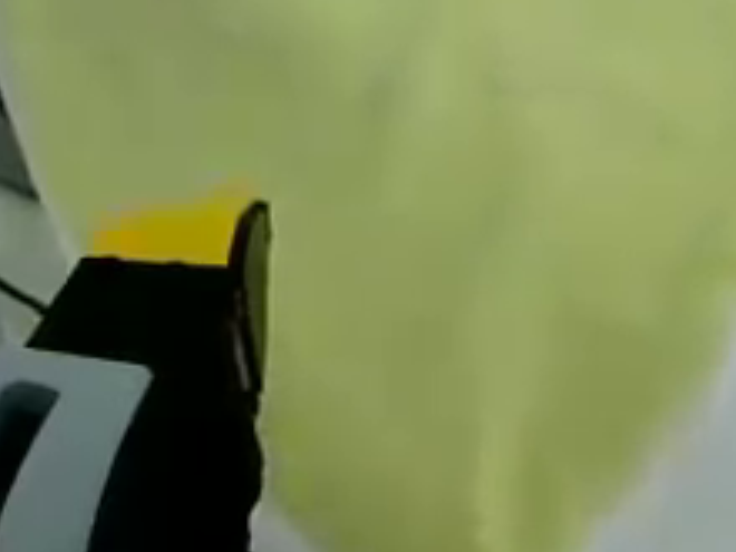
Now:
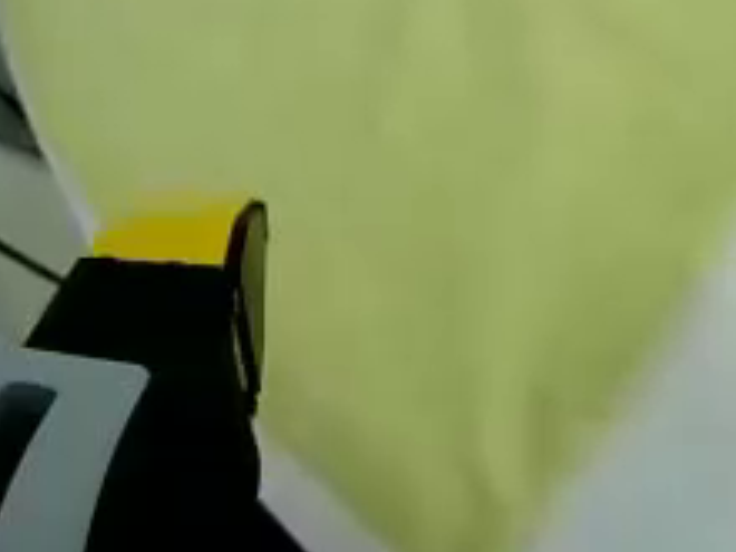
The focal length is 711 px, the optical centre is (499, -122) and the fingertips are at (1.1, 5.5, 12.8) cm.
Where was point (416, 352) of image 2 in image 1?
[410, 419]
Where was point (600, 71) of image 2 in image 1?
[599, 156]
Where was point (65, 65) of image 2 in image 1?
[63, 111]
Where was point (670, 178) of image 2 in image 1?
[667, 263]
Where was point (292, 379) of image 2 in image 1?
[286, 440]
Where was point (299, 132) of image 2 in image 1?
[299, 192]
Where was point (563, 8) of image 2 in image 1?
[564, 88]
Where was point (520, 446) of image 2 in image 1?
[516, 511]
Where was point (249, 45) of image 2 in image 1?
[247, 109]
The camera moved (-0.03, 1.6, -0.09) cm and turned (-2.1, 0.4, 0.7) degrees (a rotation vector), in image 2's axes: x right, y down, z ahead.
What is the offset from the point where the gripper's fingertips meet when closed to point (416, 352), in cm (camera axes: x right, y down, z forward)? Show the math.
Same point in image 1: (410, 419)
Lens distortion: too large to triangulate
Depth ≈ 13.5 cm
Right of the camera ≈ -1.9 cm
Down from the camera ≈ 10.8 cm
From the fingertips = (right, down, depth) − fingertips = (-1.9, 10.8, 13.5) − (1.1, 5.5, 12.8) = (-3.0, 5.3, 0.7) cm
Between the fingers? no
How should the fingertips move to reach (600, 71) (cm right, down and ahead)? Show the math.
Same point in image 1: (599, 156)
Lens distortion: too large to triangulate
Depth ≈ 18.1 cm
Right of the camera ≈ 2.7 cm
Down from the camera ≈ 5.1 cm
From the fingertips = (right, down, depth) − fingertips = (2.7, 5.1, 18.1) − (1.1, 5.5, 12.8) = (1.6, -0.4, 5.3) cm
Between the fingers? no
